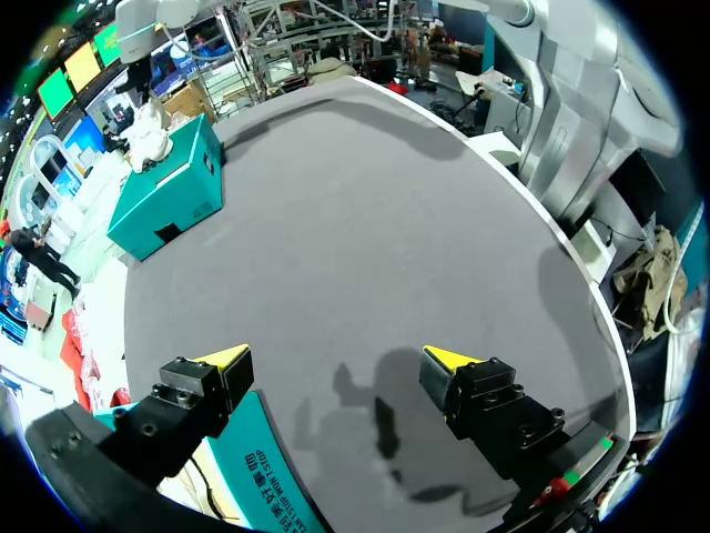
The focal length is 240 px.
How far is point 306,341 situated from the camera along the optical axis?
0.321 metres

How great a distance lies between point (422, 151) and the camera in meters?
0.482

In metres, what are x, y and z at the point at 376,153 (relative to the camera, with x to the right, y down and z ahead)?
(0.070, -0.252, 0.493)

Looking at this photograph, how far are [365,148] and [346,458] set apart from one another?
600 millimetres

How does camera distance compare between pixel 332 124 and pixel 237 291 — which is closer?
pixel 237 291

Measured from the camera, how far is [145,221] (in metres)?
0.384

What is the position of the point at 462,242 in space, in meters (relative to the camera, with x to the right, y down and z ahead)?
(0.195, -0.036, 0.360)

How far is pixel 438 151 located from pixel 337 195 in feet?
0.893

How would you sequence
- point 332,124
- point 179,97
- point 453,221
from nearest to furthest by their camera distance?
point 453,221, point 332,124, point 179,97

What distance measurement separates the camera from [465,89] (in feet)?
5.067

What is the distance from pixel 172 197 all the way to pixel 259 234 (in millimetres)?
224

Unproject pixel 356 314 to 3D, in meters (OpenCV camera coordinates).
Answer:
(0.015, 0.072, 0.330)

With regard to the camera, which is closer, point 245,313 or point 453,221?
point 245,313

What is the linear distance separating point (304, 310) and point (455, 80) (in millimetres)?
3596

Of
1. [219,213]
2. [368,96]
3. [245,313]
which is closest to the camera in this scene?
[245,313]

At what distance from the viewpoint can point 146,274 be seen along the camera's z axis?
431mm

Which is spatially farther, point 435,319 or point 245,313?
point 245,313

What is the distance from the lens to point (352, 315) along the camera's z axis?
1.083 ft

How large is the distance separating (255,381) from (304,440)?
0.112 m

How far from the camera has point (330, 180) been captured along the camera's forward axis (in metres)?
0.467

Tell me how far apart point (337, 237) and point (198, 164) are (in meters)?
0.345

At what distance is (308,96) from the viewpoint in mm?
740

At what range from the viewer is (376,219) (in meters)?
0.403
